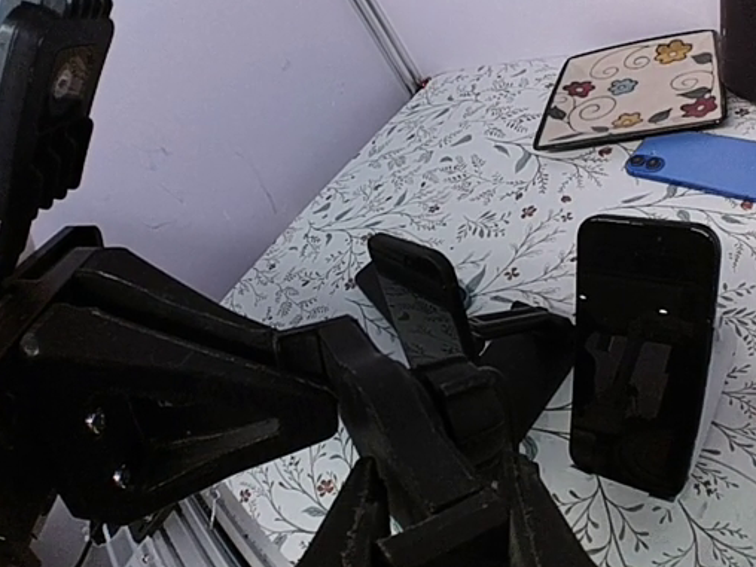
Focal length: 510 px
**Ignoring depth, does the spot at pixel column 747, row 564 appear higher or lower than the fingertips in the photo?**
lower

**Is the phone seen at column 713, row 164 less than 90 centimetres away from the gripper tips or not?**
yes

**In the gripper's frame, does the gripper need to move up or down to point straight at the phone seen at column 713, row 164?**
down

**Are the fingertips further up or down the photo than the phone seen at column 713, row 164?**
down

